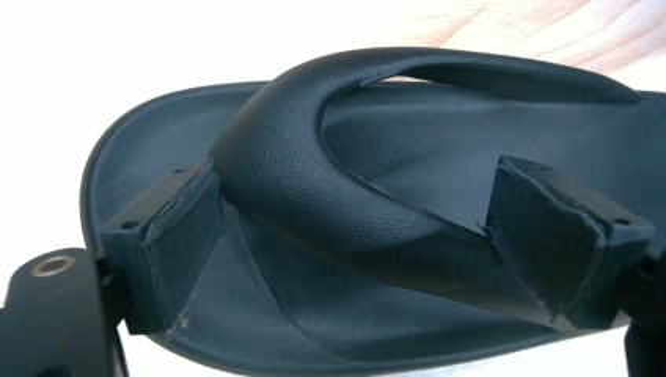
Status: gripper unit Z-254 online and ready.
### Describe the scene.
A black flip-flop fills most of the view, lying on a pale surface with some wood grain showing. Two dark gripper fingers with worn-looking pads reach in from the left and right, over the sandal.

### Quick one: depth of the thong strap at pixel (314,173)? Reply in plain English.
9.5 cm or so.

### Quick check: how far is the thong strap at pixel (314,173) from the surface at (395,27)? Reply in plain English.
That's roughly 10.9 cm.

### How far back from the lens is the surface at (649,35)? Reply in plain English.
Maybe 18.2 cm.

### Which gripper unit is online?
Z-254

### Quick one: depth of the surface at (170,90)? Reply in plain English.
The depth is 14.8 cm.

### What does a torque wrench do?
It tightens a bolt or nut to a chosen torque.

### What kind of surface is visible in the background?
It is a pale surface that shows light wood grain at the top right and looks washed-out white elsewhere.

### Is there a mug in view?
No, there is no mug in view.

